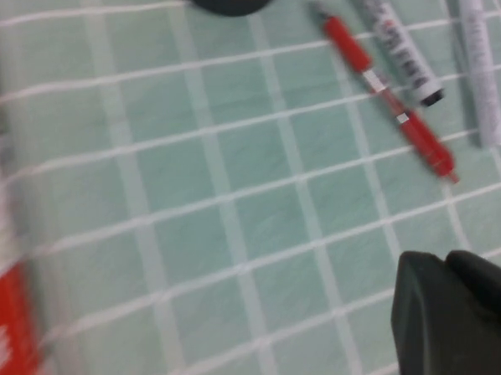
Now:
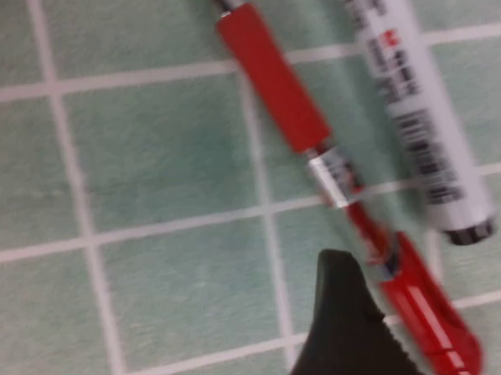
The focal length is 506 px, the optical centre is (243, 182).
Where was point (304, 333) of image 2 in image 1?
[373, 154]
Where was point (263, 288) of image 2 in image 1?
[353, 134]
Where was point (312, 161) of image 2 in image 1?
[364, 74]
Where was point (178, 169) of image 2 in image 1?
[309, 85]
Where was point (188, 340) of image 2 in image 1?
[326, 157]
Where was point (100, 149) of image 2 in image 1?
[278, 78]
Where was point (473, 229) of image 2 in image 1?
[435, 94]
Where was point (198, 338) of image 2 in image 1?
[329, 156]
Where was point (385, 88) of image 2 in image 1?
[388, 43]
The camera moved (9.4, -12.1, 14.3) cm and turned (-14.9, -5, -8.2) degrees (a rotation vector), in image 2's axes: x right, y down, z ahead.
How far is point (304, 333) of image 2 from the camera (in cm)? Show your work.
Same point in image 1: (373, 154)
Lens distortion: small
Corrected for the turn = (373, 154) rotated by (14.9, 5, 8.2) degrees = (441, 39)
Shift in y = 39 - 333 = -294 px
Pixels from centre = 39 - 182 = -143 px
Depth = (focal length * move down - pixels from centre * move ahead) / shift = (506 * (-12.1) - (-143) * 14.3) / (-294) = (-6122.6 - (-2044.9)) / (-294) = -4077.7 / (-294) = 13.9 cm
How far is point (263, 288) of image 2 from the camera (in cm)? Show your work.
Same point in image 1: (353, 134)
Lens distortion: small
Corrected for the turn = (353, 134) rotated by (14.9, 5, 8.2) degrees = (424, 14)
Shift in y = 14 - 288 = -274 px
Pixels from centre = 14 - 182 = -168 px
Depth = (focal length * move down - pixels from centre * move ahead) / shift = (506 * (-12.1) - (-168) * 14.3) / (-274) = (-6122.6 - (-2402.4)) / (-274) = -3720.2 / (-274) = 13.6 cm
